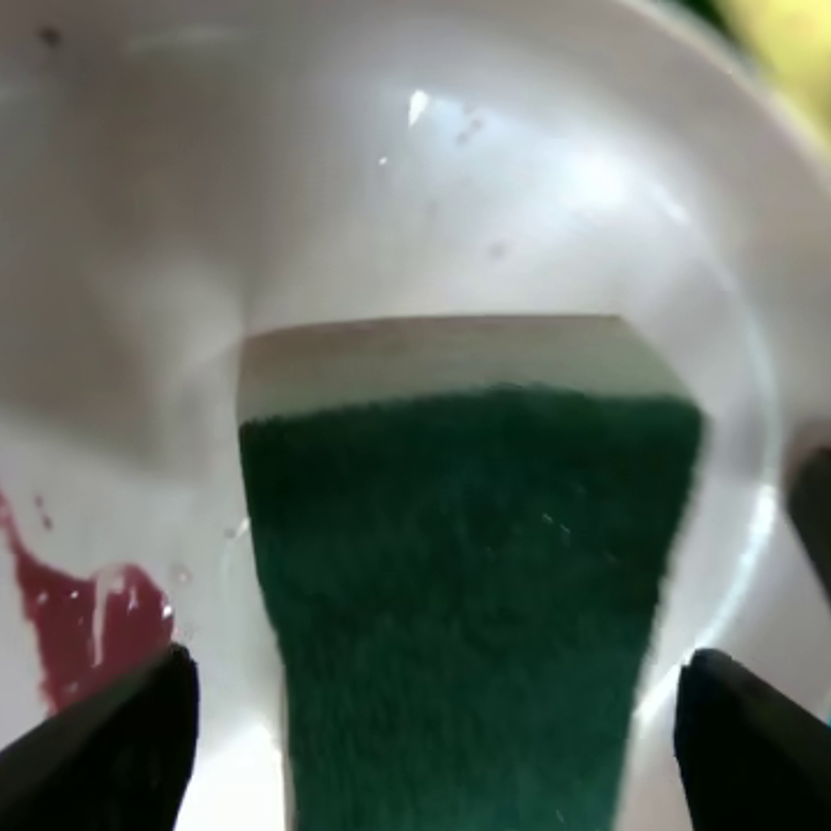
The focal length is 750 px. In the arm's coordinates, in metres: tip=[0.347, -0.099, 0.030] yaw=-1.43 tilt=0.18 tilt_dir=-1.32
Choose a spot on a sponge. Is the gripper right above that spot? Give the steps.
Sponge: pixel (472, 555)
Going straight down, the gripper lands at: (428, 672)
Error right in the image: about 0.005 m
Error up in the image: about 0.018 m
Image right, in the arm's axes = (cos(yaw), sin(yaw)) = (cos(-1.43), sin(-1.43)) = (0.140, -0.990)
Image up, in the arm's axes = (-sin(yaw), cos(yaw)) = (0.990, 0.140)
Move = error right * image right + error up * image up = 0.005 * (0.140, -0.990) + 0.018 * (0.990, 0.140) = (0.019, -0.002) m
Goal = tip + move = (0.347, -0.099) + (0.019, -0.002) = (0.366, -0.101) m
Length of the move = sqrt(0.019^2 + (-0.002)^2) = 0.019 m
Lined up (within 0.02 m)? 0.019 < 0.02, so yes
